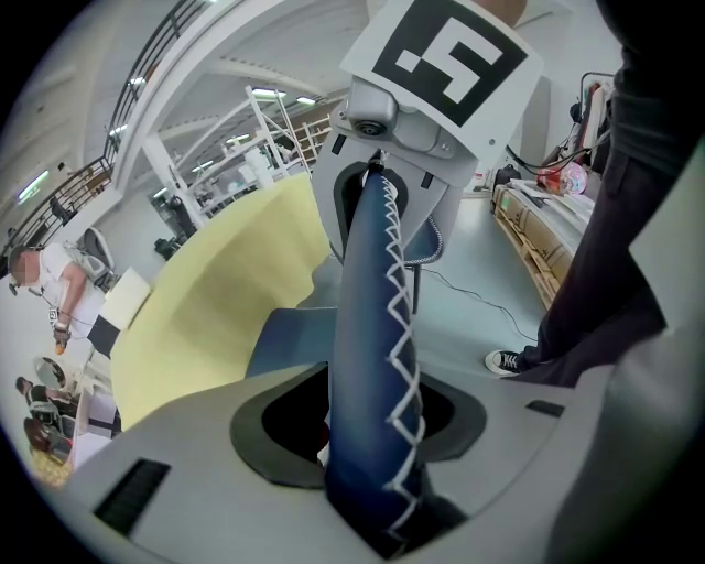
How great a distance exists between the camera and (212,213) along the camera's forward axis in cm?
243.1

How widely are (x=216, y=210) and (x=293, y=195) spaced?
306.0 cm

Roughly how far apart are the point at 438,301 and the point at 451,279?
7.67 inches

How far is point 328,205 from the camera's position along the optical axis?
5.41 inches

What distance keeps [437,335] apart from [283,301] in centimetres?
74.5

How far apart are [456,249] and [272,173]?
2048 millimetres

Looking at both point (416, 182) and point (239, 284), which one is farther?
point (239, 284)

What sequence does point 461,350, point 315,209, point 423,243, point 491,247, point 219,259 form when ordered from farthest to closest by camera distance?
point 491,247, point 315,209, point 461,350, point 423,243, point 219,259

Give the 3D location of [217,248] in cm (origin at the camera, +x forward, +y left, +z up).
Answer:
(38.0, 38.1, 8.4)

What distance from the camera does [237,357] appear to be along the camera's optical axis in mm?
384

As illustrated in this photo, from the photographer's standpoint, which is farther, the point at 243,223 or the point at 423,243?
the point at 423,243

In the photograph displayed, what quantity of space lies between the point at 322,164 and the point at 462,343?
91.8 cm

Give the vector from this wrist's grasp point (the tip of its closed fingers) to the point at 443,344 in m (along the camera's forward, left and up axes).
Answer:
(0.634, -0.431, -0.275)

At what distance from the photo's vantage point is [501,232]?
112.1 cm

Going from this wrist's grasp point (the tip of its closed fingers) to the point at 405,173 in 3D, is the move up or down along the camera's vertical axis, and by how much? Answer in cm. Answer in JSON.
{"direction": "up", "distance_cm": 13.5}

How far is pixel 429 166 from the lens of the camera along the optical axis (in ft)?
0.343

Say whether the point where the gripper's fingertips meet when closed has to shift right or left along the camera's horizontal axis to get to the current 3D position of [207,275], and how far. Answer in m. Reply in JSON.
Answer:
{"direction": "left", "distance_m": 0.363}

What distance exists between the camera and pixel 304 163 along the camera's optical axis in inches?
78.88

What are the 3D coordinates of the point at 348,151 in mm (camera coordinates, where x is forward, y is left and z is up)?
(111, 5, 99)

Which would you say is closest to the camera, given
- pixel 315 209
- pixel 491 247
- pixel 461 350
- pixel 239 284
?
pixel 239 284

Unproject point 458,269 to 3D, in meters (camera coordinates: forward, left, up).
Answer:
(1.002, -0.687, 0.062)

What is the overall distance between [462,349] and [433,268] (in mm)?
553

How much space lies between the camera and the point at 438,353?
2.376ft

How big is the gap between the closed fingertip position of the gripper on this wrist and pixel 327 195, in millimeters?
130

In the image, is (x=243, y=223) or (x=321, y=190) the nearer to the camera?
(x=321, y=190)

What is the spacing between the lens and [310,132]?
16.147 ft

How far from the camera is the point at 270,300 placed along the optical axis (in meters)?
0.533
